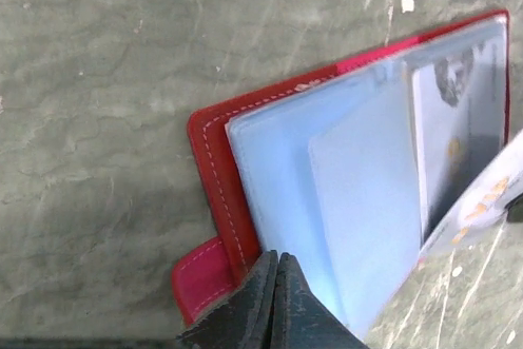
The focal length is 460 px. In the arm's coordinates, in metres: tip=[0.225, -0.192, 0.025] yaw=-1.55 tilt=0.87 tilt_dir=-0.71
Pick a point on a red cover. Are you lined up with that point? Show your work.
Red cover: at (212, 269)
Where the gripper would land if lowered vertically: (252, 247)
Offset right in the picture ≈ -0.016 m
Offset up in the picture ≈ -0.004 m
Picture right, in the arm's axes = (cos(yaw), sin(yaw)) = (cos(-1.55), sin(-1.55)) = (0.021, -1.000)
Picture up, in the arm's axes = (-sin(yaw), cos(yaw)) = (1.000, 0.021)
Move = offset right · picture right + offset up · picture up = -0.016 · (0.021, -1.000) + (-0.004) · (1.000, 0.021) = (-0.004, 0.016) m
Goal = tip + move = (0.225, -0.192) + (-0.004, 0.016) = (0.221, -0.176) m
Length of the move = √((-0.004)² + 0.016²) = 0.016 m
Lined up (within 0.02 m)? 0.016 < 0.02, so yes
